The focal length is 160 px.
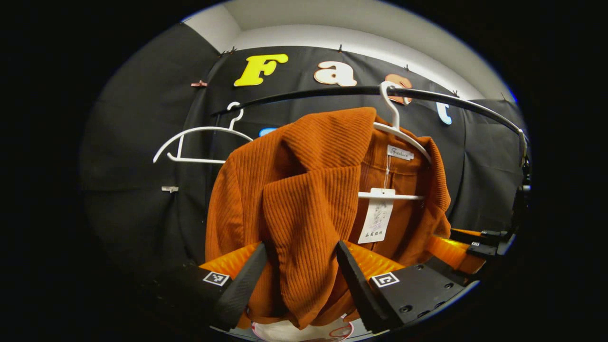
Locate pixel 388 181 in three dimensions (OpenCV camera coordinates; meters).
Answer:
(0.119, 0.012, 0.191)

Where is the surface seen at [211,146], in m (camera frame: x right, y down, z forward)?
(-0.312, -0.106, 0.438)

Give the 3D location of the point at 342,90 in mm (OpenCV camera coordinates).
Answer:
(64, -155, 210)

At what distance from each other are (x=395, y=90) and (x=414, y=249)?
0.292 m

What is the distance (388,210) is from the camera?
0.191 m

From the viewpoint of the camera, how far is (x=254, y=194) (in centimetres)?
13.8

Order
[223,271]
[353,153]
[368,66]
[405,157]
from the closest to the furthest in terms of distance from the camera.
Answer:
1. [223,271]
2. [353,153]
3. [405,157]
4. [368,66]

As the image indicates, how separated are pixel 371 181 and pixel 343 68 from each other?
0.865 metres

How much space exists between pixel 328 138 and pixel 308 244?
11.0cm

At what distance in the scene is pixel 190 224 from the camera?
72.3 cm

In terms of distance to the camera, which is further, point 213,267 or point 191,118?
point 191,118

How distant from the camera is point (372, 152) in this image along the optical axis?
18.2 cm

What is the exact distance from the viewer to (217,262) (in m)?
0.082

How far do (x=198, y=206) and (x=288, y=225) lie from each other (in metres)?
0.888

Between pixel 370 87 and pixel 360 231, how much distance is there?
24.4 centimetres

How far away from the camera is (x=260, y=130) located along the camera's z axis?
2.285 ft

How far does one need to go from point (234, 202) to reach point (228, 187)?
0.017 meters

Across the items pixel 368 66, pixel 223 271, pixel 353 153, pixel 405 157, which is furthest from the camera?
pixel 368 66

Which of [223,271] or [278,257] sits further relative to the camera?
[278,257]

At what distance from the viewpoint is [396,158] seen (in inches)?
7.37

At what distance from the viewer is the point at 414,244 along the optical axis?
0.177 meters

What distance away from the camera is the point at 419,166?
19.8 cm

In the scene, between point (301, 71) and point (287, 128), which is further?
point (301, 71)
